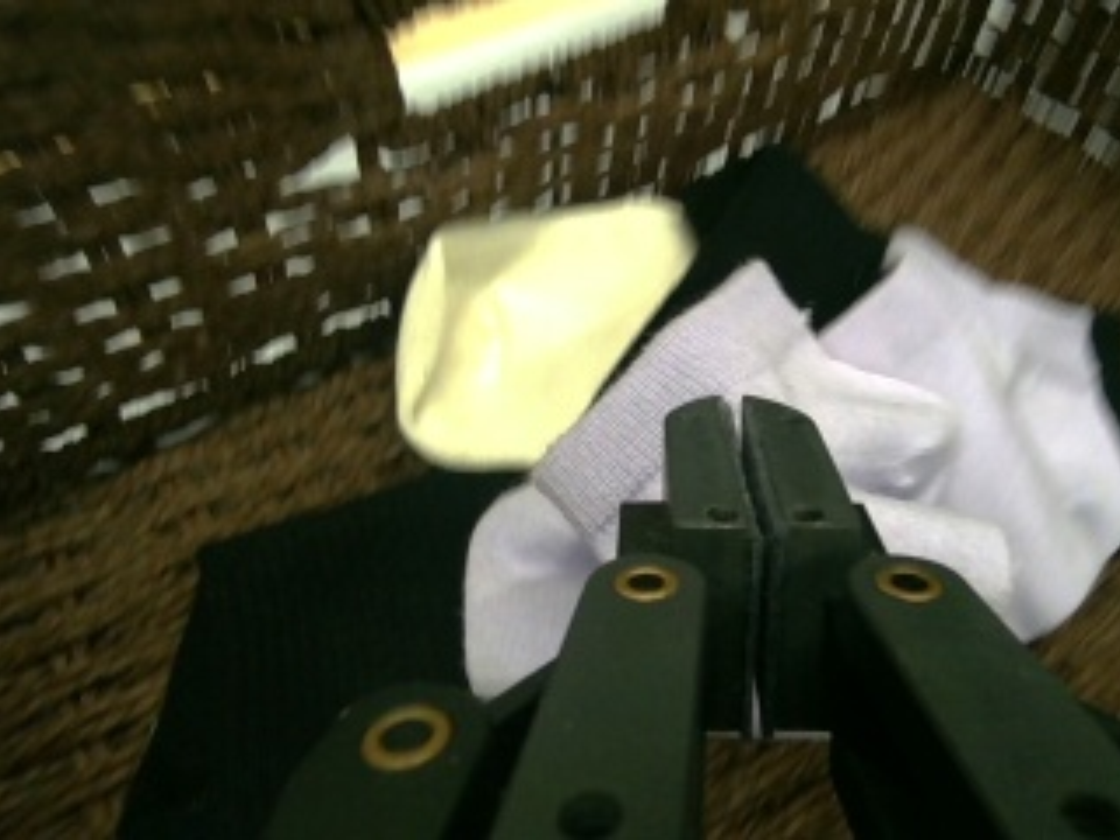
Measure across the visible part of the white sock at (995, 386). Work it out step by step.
True size: about 9.2 cm
Edges: (897, 239), (1109, 556)
Size in pixels = sqrt((1109 - 897)^2 + (556 - 239)^2) = 381 px
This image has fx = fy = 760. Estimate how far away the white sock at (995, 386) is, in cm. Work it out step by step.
Depth = focal length * true size / size in pixels = 760 * 9.2 / 381 = 18.4 cm
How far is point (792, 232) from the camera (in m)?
0.185
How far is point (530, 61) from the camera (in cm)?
18.3
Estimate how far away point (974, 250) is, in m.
0.249
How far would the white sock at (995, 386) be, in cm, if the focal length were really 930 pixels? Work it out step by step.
Depth = focal length * true size / size in pixels = 930 * 9.2 / 381 = 22.5 cm
